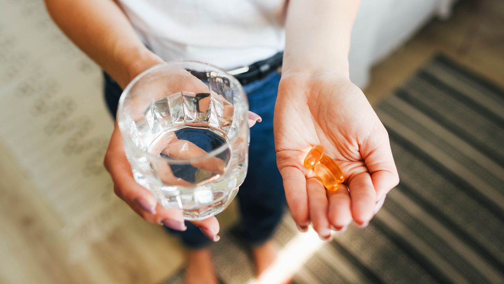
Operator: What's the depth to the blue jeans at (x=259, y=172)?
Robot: Its depth is about 92.2 centimeters.
